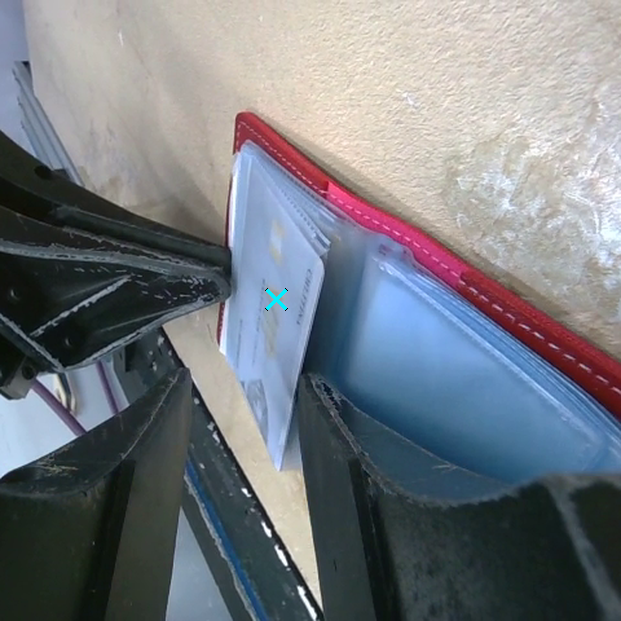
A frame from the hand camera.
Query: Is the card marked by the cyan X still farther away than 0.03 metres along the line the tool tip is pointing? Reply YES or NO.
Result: NO
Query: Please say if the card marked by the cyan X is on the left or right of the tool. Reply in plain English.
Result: Right for the card marked by the cyan X.
